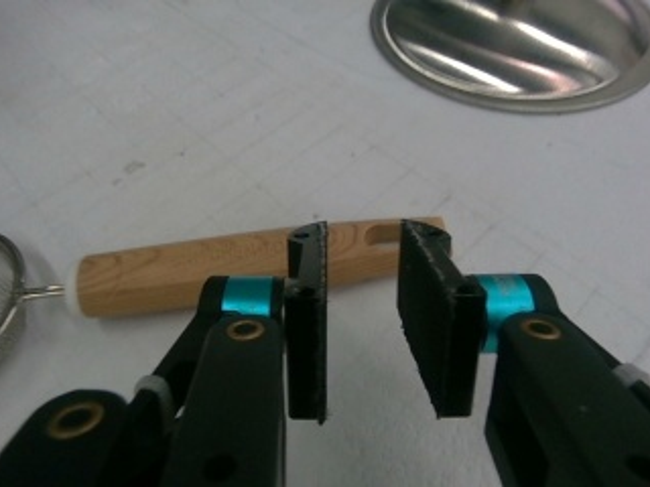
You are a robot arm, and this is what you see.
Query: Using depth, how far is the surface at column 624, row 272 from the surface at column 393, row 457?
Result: 10.3 centimetres.
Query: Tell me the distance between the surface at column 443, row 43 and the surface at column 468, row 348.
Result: 18.7 centimetres.
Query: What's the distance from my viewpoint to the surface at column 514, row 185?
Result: 17.7 centimetres.
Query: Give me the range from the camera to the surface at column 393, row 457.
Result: 11.9 centimetres.
